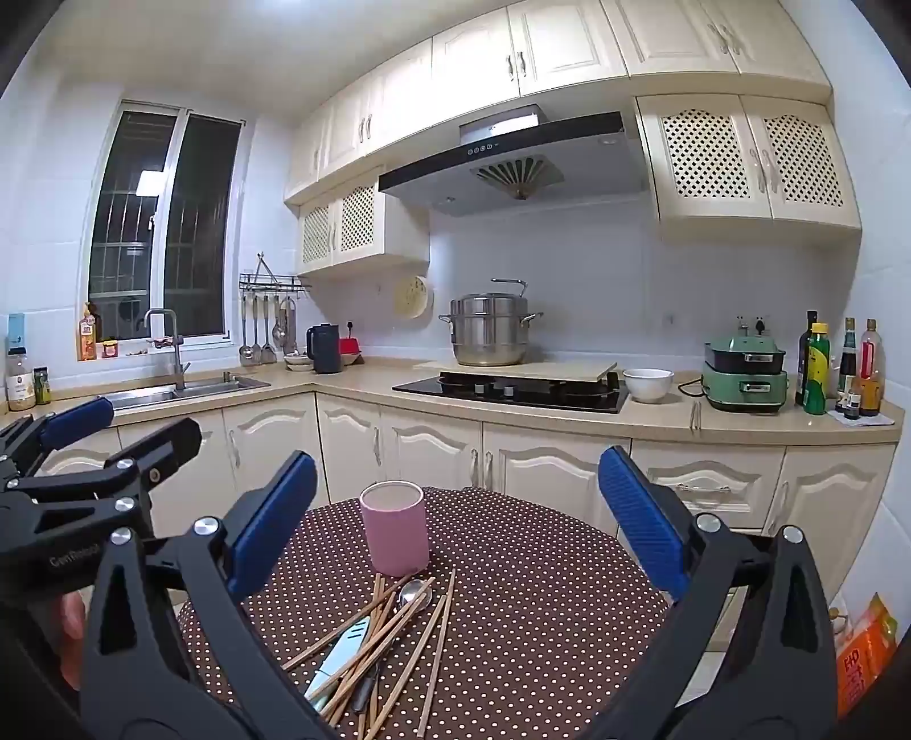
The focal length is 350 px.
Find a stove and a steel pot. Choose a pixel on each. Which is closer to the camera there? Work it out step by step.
Stove: at (605, 397), depth: about 97.7 cm
Steel pot: at (488, 325), depth: about 115.9 cm
Compare the depths: 97.7 < 115.9
Closer to the camera: stove
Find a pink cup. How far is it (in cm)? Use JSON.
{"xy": [393, 512], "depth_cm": 37.1}
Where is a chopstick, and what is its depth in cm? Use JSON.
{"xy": [327, 638], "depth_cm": 25.0}
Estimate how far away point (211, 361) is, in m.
1.48
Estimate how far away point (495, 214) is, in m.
1.48
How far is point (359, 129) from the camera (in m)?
1.34
